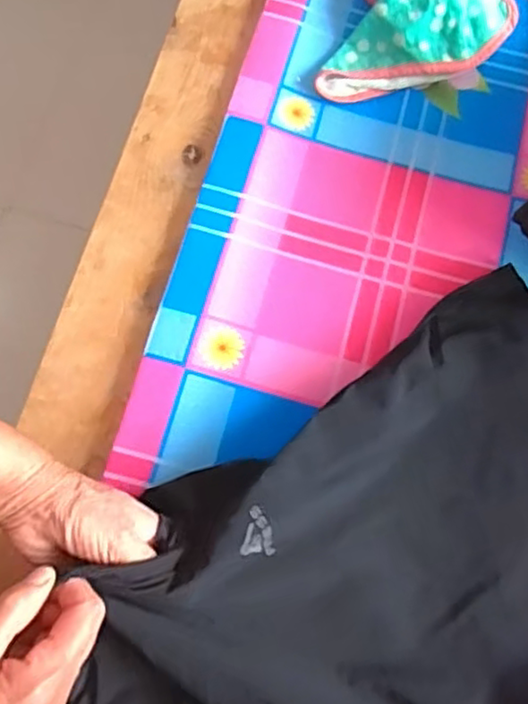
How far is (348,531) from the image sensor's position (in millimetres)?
525

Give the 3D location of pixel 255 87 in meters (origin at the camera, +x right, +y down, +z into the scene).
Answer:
(-0.008, -0.259, 0.609)

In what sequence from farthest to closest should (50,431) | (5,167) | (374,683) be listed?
(5,167)
(50,431)
(374,683)

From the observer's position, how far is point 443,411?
0.551m

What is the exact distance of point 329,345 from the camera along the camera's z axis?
57.9 cm

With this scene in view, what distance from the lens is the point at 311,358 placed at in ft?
1.893

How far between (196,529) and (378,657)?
0.169 meters

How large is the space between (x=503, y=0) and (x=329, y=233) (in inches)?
12.82

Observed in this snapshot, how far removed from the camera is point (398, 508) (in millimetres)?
544

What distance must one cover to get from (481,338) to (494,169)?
178mm

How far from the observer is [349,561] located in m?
0.524

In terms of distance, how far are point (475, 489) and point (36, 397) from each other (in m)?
0.373

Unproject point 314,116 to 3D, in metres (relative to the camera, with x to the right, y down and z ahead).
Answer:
(0.050, -0.232, 0.615)

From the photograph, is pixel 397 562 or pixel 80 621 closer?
pixel 80 621

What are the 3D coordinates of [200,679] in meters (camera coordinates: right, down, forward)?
(-0.040, 0.212, 0.483)

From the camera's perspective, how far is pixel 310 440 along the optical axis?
0.512 meters

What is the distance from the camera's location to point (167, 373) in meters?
0.569

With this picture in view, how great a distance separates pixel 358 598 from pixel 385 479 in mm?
87

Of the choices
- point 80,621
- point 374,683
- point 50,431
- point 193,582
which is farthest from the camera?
point 50,431

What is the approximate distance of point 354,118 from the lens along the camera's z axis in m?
0.614

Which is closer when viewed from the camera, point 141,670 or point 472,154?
point 141,670

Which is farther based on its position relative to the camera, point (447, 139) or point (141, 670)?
point (447, 139)

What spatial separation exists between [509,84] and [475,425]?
1.128 feet
